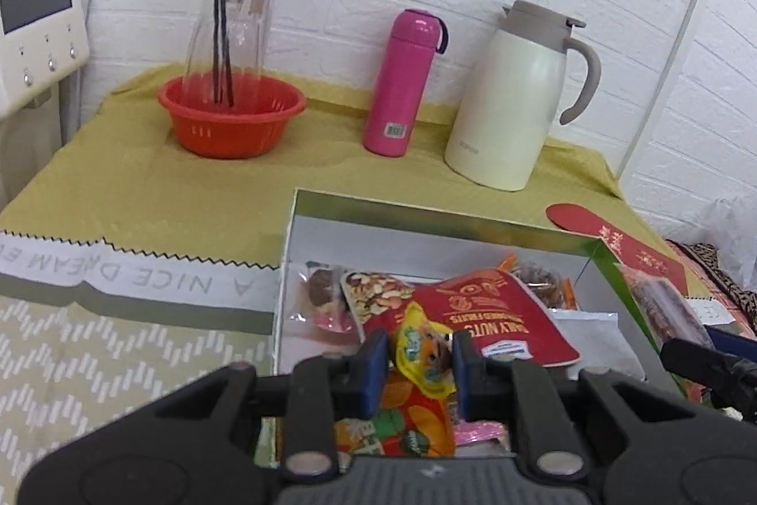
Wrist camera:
1. Does the pink flask measure wider than 3 centimeters across?
A: Yes B: No
A
2. What's the camera's distance to the pink flask?
A: 29.7 centimeters B: 165.7 centimeters C: 93.4 centimeters D: 52.7 centimeters
D
3. Of the small yellow jelly cup and the yellow-green cloth, which has the smaller depth?
A: the small yellow jelly cup B: the yellow-green cloth
A
4. Which one's nearer, the orange basket or the cream thermos jug?
A: the orange basket B: the cream thermos jug
A
